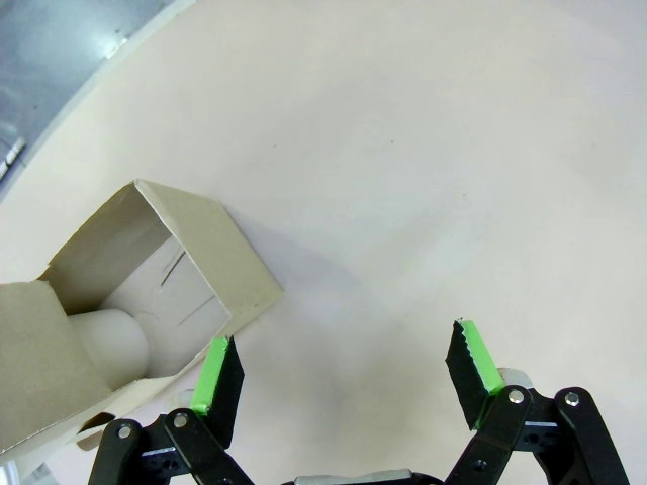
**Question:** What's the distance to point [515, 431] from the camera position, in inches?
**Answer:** Close to 2.8 in.

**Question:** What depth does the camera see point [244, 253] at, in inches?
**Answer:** The camera is 8.8 in from point [244, 253].

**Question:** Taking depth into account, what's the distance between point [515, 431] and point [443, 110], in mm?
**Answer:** 214 mm or so.

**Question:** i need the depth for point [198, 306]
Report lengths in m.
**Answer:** 0.250 m.

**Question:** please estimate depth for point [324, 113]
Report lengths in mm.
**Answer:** Somewhere near 244 mm.

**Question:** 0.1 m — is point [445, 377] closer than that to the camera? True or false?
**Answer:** False.

